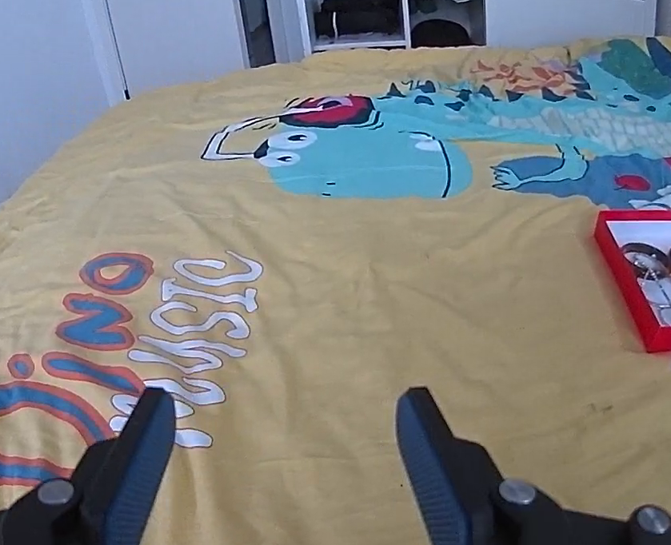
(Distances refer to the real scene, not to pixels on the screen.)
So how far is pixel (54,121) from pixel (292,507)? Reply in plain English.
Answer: The distance separating pixel (54,121) and pixel (292,507) is roughly 217.0 centimetres.
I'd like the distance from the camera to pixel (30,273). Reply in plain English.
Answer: The z-distance from the camera to pixel (30,273) is 61.5 centimetres.
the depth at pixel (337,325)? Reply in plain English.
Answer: Judging by eye, pixel (337,325) is 50.1 centimetres from the camera.
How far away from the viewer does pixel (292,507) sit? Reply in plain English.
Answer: The depth of pixel (292,507) is 33.6 centimetres.
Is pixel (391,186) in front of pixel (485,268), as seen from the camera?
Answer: no
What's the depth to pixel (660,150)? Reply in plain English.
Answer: The distance from the camera to pixel (660,150) is 74.8 centimetres.
